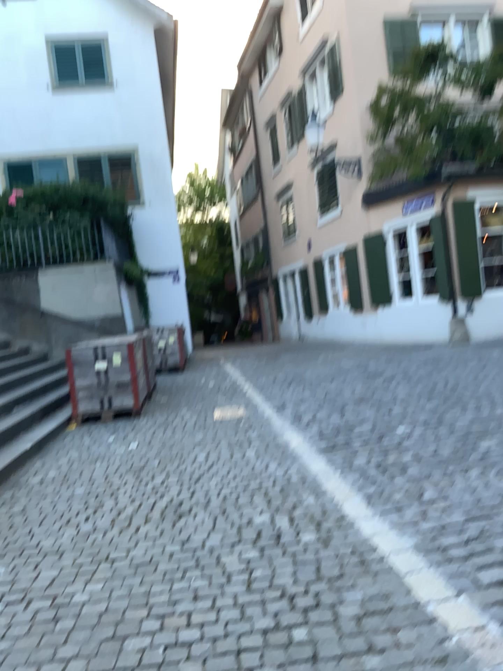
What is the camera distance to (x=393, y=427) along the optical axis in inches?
193

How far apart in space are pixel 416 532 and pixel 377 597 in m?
0.64

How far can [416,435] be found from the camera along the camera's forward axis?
4.57 metres

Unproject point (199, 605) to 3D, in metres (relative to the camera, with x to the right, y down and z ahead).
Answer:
(-0.22, 1.20, 2.44)

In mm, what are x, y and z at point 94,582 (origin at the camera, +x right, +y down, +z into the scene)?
(-759, 1234, 2750)

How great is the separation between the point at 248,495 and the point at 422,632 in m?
1.79

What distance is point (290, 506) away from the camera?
11.5ft

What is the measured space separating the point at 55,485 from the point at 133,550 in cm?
160

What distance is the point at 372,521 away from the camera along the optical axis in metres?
3.12

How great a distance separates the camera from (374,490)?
357 centimetres

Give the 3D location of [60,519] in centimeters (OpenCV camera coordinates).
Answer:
(-123, 123, 365)

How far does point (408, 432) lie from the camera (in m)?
4.68

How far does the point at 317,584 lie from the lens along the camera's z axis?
8.28 ft

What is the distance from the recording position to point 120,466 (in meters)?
4.70

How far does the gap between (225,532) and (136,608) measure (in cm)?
82

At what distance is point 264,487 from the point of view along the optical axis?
12.8 ft
